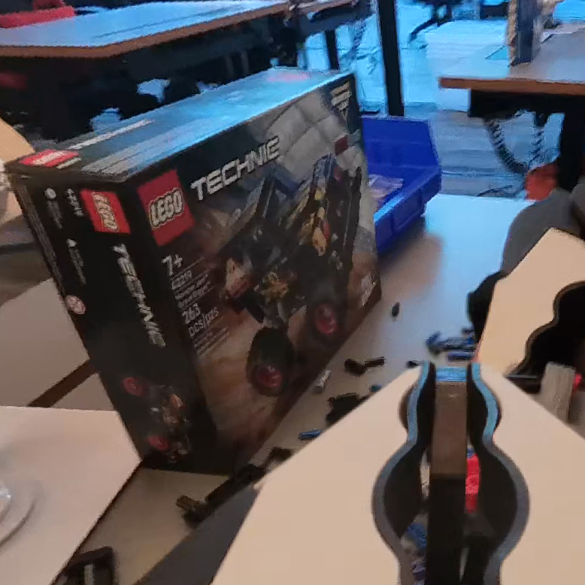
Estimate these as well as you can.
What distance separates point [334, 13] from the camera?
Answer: 3.70 m
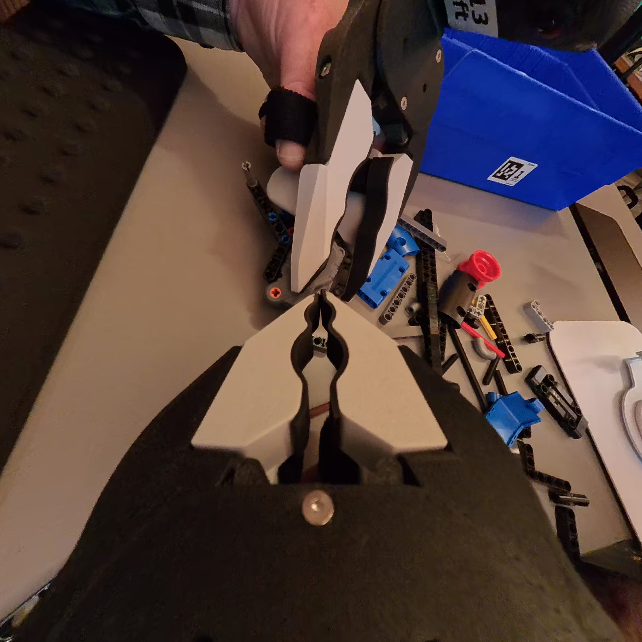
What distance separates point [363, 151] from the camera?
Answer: 0.14 m
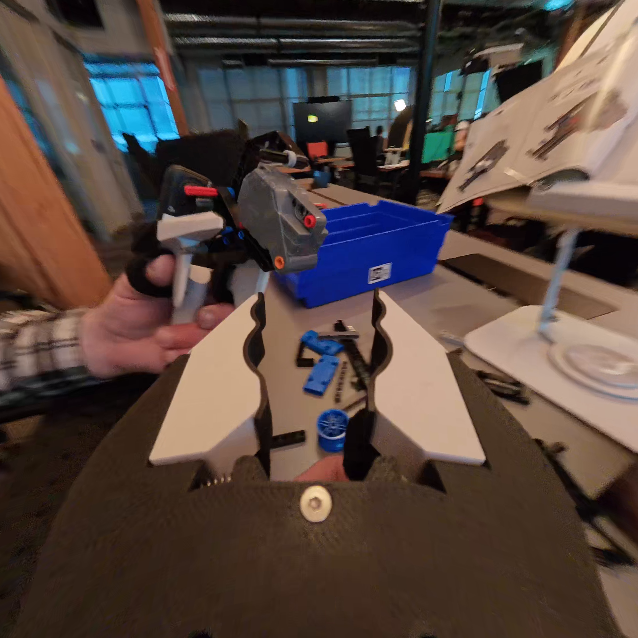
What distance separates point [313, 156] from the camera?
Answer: 4.93 m
